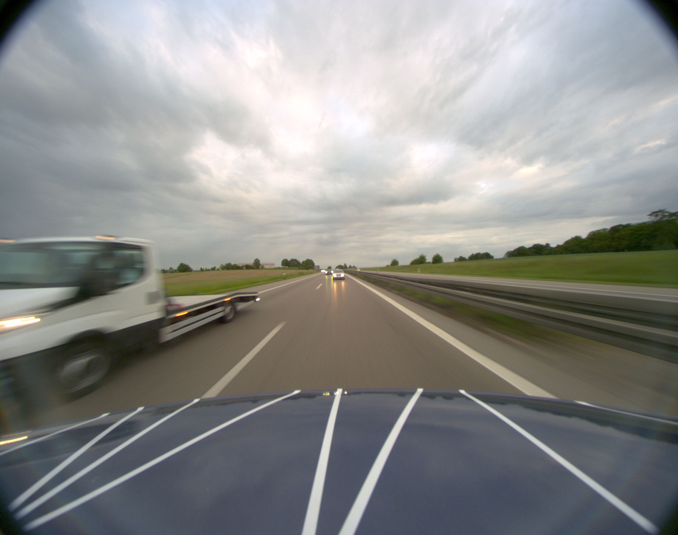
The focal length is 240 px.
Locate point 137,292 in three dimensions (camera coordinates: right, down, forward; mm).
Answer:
(-3402, 370, 4002)

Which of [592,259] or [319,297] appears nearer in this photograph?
[319,297]

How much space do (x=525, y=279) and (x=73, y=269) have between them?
30.4 metres

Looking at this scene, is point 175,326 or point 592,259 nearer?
point 175,326

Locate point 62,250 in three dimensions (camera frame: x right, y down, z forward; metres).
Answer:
(-4.38, -0.32, 3.76)

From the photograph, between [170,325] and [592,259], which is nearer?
[170,325]

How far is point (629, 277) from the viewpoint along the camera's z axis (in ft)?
55.8

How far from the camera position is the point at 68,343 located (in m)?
2.88

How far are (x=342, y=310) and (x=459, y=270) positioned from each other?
42013 mm

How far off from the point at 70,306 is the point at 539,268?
37261mm

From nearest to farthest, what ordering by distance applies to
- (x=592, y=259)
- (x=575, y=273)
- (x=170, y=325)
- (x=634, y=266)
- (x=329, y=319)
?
(x=170, y=325)
(x=329, y=319)
(x=634, y=266)
(x=575, y=273)
(x=592, y=259)

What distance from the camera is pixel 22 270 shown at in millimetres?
3856

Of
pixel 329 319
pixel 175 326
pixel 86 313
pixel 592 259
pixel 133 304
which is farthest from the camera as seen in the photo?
pixel 592 259

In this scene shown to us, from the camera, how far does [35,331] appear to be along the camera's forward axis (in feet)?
9.22

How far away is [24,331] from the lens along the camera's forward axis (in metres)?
2.65

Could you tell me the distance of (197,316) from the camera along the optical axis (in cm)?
532

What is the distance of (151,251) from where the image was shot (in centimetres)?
437

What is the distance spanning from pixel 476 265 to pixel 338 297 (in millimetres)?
40267

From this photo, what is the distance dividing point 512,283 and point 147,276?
976 inches

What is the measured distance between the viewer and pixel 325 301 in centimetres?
1178

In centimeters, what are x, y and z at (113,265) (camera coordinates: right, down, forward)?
(-344, -6, 361)

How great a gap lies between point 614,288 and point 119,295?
23245mm

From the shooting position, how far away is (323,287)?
67.8ft
